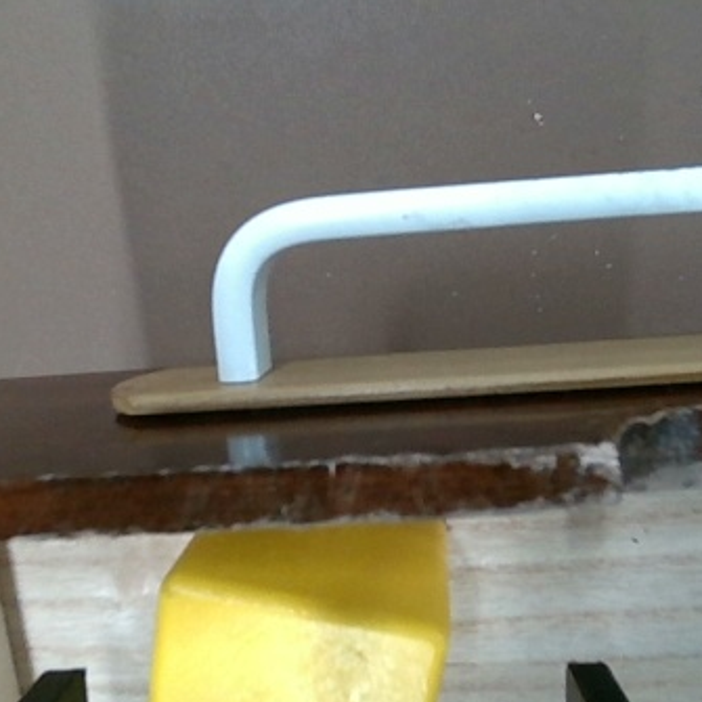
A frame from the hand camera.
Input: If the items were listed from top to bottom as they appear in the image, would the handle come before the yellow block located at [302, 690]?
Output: Yes
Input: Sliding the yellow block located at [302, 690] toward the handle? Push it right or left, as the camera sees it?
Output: Right
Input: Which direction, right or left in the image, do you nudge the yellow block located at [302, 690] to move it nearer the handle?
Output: Right
